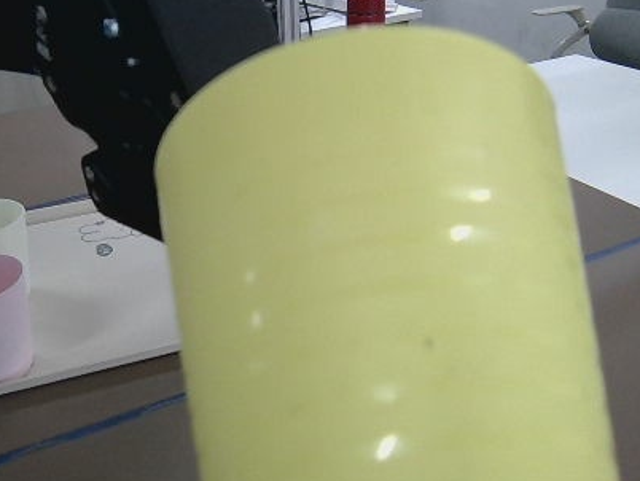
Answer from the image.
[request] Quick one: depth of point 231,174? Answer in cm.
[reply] 13.4
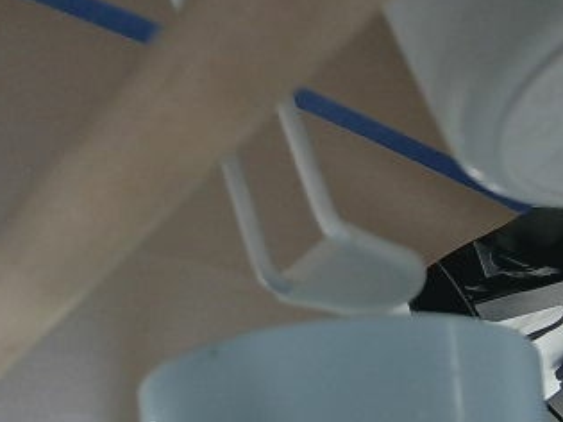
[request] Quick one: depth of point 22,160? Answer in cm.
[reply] 33.1
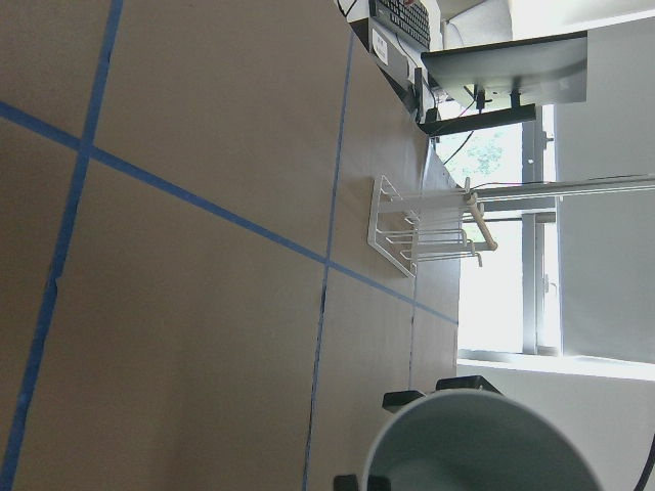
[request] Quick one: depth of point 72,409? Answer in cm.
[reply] 35.2
